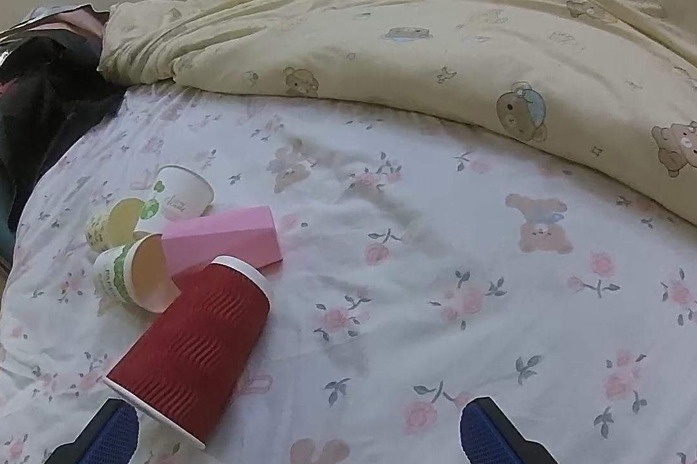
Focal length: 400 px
To centre the red ribbed cup by trimming the frame, which side should I trim, left or right? Answer in JSON. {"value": "right"}
Suppose a fan blew on the red ribbed cup from the side that faces away from the centre of the picture. Which way would it get pushed, left or right? Answer in JSON. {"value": "right"}
